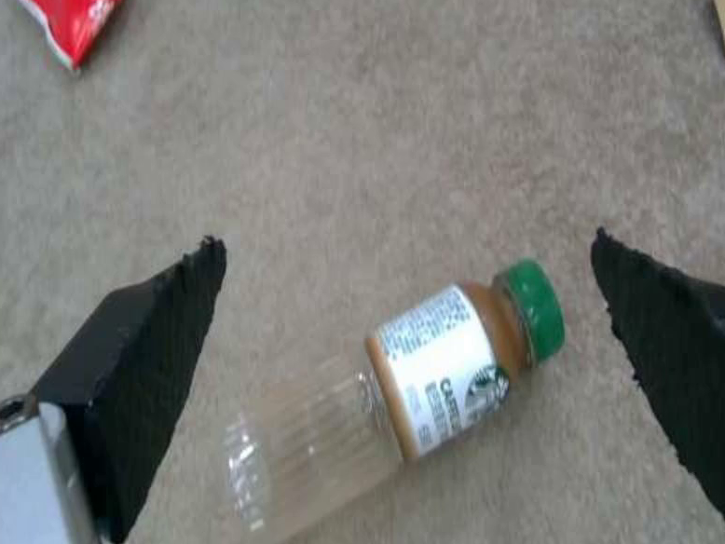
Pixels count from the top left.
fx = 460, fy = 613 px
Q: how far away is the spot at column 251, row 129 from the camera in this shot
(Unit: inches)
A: About 13.5 in.
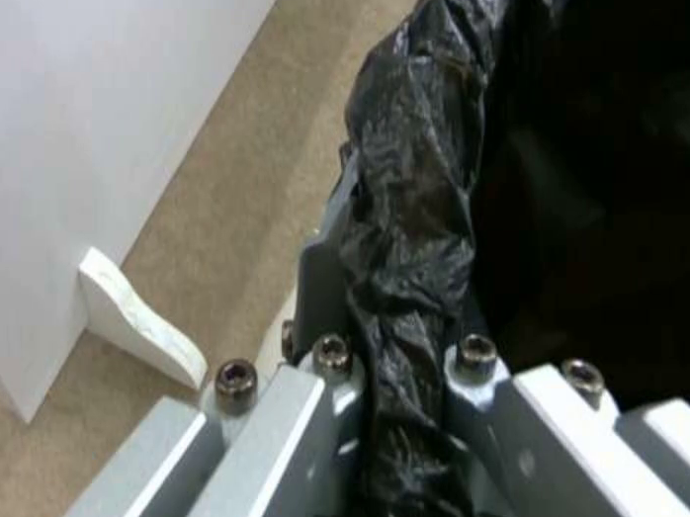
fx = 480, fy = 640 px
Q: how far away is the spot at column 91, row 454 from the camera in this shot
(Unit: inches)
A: About 19.7 in.
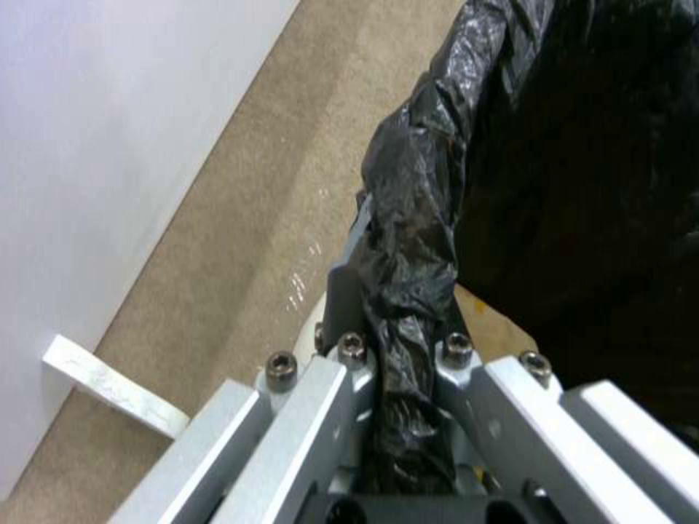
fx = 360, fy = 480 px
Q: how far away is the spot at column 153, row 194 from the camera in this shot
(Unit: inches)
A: About 18.4 in.
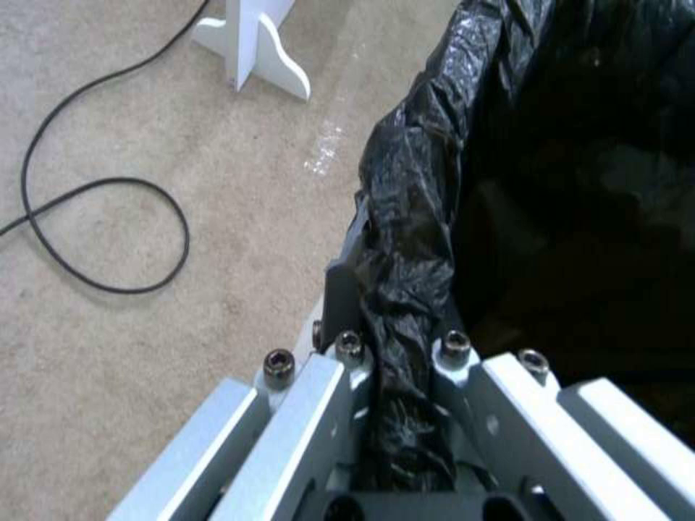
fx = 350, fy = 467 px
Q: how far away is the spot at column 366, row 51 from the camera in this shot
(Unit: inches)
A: About 40.2 in.
